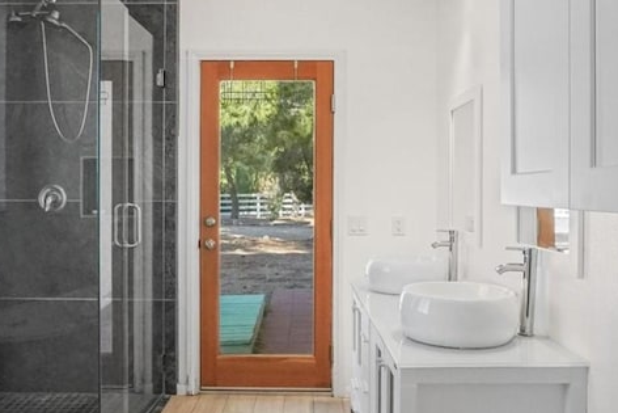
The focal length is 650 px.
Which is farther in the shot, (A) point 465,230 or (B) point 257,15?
(B) point 257,15

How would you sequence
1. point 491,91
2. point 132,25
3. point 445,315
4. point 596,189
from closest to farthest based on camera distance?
point 596,189
point 445,315
point 491,91
point 132,25

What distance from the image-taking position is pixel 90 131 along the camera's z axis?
2648mm

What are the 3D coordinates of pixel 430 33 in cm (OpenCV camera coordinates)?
(68, -97, 364)

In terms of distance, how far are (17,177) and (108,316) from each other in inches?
27.8

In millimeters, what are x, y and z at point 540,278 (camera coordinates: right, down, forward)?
(742, 231, 2118)

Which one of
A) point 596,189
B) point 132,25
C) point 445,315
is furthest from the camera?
point 132,25

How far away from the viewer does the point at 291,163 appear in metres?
3.71

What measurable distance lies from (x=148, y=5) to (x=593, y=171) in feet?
10.1

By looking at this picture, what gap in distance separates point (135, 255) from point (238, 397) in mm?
1042

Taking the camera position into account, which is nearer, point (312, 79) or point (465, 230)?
point (465, 230)

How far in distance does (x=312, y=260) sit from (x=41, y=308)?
4.92 ft

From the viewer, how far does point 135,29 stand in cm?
330

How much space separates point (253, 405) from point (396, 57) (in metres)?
2.06

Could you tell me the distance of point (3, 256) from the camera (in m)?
2.80

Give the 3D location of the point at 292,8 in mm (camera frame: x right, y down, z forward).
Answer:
(-92, -1109, 3625)

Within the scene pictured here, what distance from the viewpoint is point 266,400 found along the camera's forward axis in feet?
11.8

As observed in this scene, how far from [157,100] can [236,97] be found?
0.44 metres

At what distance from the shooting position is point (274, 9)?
3.62 metres

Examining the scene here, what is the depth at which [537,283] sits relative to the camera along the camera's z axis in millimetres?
2109

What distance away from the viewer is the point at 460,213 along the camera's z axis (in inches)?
124

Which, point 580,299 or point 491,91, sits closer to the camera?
point 580,299

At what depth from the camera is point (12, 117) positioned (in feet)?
8.96
